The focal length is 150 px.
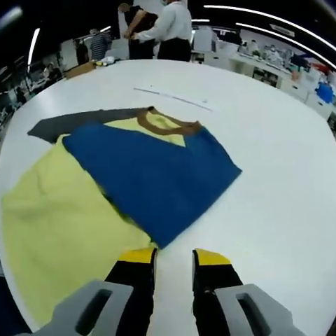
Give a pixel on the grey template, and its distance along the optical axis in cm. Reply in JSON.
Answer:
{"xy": [59, 125], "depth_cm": 33.3}

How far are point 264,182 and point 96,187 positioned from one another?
0.241 m

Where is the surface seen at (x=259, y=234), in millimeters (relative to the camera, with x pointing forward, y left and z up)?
(139, -109, -76)

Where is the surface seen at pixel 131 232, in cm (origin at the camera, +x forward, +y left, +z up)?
(14.8, 4.1, -7.0)

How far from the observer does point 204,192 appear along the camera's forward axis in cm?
17.3

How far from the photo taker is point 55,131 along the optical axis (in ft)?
1.024

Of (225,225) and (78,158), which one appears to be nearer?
(225,225)

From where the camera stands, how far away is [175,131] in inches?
9.92

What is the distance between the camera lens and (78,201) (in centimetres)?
17.3

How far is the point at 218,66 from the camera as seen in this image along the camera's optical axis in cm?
172.7

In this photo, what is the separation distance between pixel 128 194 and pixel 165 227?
2.39 inches

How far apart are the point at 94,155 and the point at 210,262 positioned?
0.728ft

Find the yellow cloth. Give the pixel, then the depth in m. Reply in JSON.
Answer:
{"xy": [52, 224], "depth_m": 0.149}

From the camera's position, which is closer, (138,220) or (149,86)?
(138,220)

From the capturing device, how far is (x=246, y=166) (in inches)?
8.16

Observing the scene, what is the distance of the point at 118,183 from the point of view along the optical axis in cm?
18.5

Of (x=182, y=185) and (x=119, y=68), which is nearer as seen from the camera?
(x=182, y=185)

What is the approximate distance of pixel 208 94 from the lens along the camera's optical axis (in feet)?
1.292

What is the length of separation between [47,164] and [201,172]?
0.945 feet
